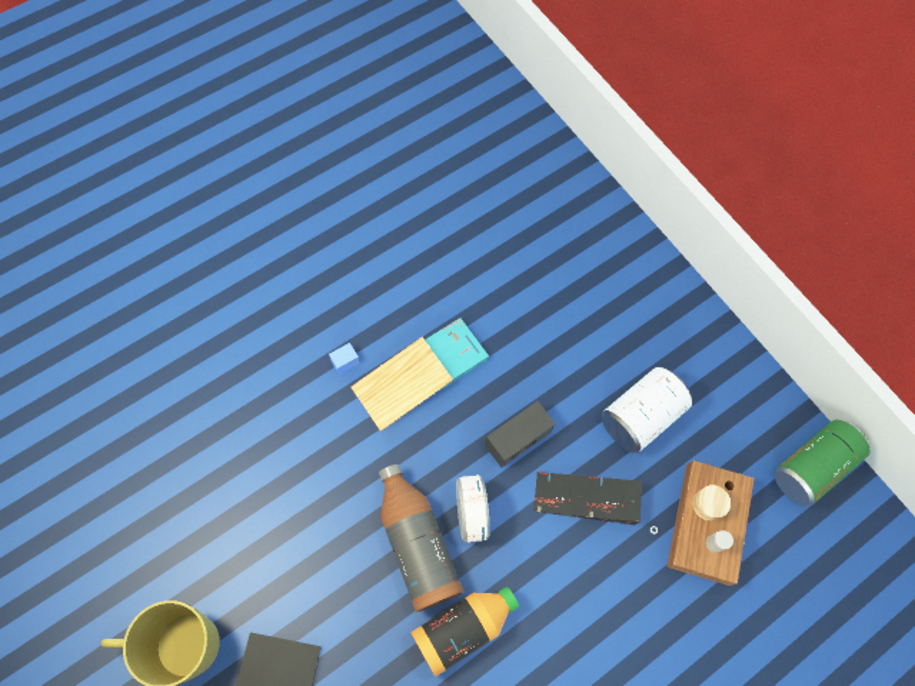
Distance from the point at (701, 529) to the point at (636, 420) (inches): 6.6
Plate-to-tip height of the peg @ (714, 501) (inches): 1.0
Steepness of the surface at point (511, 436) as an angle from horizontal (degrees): 0
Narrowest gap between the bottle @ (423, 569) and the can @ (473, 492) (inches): 0.9
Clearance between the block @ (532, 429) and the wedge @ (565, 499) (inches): 1.3
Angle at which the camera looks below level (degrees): 69
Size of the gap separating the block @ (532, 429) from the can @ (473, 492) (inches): 1.5
